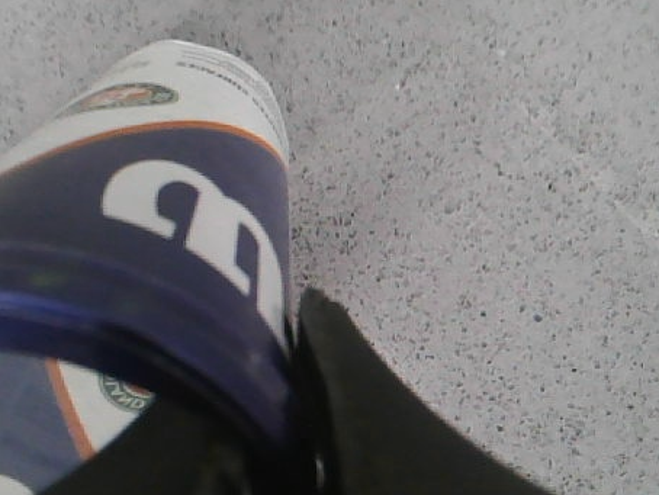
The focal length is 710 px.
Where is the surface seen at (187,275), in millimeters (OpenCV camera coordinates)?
(-19, 4, 95)

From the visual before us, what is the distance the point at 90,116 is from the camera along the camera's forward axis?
0.465ft

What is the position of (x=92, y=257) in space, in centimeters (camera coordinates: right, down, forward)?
(-2.9, 0.1, 8.7)

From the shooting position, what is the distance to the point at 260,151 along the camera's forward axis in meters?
0.17

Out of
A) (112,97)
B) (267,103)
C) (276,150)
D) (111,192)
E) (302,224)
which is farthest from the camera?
(302,224)

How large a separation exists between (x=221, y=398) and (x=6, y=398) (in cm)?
7.3

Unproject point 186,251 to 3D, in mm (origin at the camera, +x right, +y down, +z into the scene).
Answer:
(-20, 1, 100)

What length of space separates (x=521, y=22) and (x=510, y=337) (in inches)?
5.41

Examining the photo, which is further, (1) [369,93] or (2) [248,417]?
(1) [369,93]

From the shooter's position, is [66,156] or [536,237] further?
[536,237]

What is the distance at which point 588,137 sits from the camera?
31.8cm

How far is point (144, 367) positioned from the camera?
0.08 meters

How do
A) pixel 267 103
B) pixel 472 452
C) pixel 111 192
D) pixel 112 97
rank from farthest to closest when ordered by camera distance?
pixel 267 103 → pixel 112 97 → pixel 111 192 → pixel 472 452

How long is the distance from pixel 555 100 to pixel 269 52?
0.416 feet

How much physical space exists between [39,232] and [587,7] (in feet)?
0.98

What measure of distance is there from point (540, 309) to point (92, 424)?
0.21 metres

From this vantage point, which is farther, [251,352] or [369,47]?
[369,47]

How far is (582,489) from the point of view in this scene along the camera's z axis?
304mm

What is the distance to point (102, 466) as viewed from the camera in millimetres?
71

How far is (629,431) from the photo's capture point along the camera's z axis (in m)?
0.31

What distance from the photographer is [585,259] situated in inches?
12.30

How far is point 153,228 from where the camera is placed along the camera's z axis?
100mm
